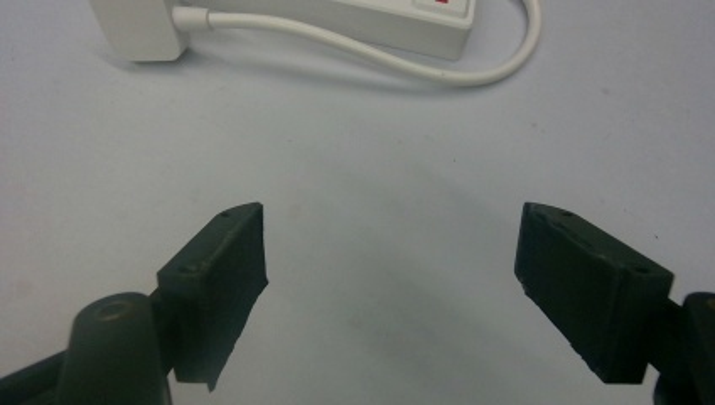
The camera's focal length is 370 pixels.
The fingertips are 6.0 centimeters off the table.
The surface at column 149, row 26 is 2.2 centimeters above the table.
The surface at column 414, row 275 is 0.0 centimeters above the table.
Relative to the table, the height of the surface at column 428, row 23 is 2.1 centimeters.
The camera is 16.9 centimeters above the table.
